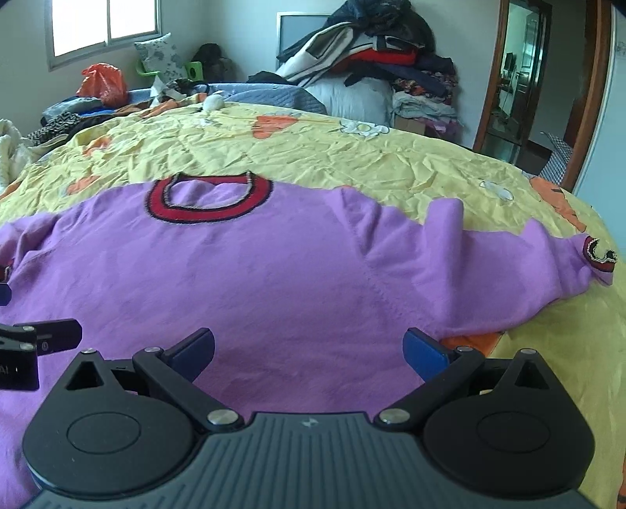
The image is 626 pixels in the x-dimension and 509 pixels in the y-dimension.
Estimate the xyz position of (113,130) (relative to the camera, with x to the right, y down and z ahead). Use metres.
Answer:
(-0.502, -0.336, 0.566)

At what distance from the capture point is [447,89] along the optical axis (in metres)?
1.534

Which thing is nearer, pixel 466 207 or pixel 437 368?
pixel 437 368

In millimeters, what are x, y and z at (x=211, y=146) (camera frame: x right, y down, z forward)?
(-178, -208, 476)

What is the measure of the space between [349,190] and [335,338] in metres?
0.194

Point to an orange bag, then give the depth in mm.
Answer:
(104, 84), 1032 mm

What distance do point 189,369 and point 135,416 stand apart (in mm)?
54

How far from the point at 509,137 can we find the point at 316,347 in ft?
13.399

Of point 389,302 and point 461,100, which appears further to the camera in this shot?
point 461,100

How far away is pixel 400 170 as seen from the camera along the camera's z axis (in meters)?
0.413

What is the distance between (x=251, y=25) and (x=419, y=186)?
275.8cm

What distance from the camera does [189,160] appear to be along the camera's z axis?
0.432m

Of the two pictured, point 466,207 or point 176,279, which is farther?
point 466,207

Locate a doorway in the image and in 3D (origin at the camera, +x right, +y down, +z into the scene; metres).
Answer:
(520, 78), at (2.924, -2.548, 2.661)

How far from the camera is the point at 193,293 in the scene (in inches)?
9.06

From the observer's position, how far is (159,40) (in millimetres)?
1684

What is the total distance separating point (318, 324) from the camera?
212mm

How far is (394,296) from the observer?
23.2 cm

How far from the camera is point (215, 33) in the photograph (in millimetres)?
2164
